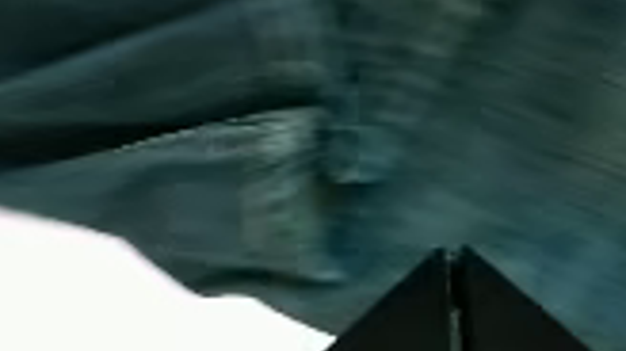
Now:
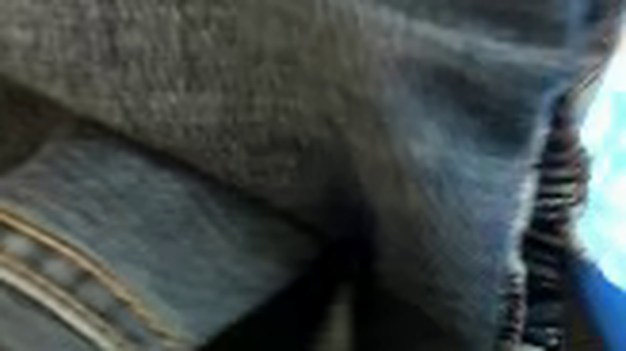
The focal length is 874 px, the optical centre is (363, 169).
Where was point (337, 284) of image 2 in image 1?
on the gripper
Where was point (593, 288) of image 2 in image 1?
on the gripper
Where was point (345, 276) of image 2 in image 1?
on the gripper
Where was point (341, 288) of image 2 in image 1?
on the gripper
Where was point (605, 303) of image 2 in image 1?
on the gripper
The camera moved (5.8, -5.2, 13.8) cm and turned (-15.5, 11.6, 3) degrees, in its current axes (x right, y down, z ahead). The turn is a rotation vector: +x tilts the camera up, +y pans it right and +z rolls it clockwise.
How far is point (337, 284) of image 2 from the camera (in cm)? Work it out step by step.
Match in image 1: it moves with the camera, so can't triangulate
Depth ≈ 14.3 cm
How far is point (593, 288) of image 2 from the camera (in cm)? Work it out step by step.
Match in image 1: it moves with the camera, so can't triangulate
Depth ≈ 13.9 cm
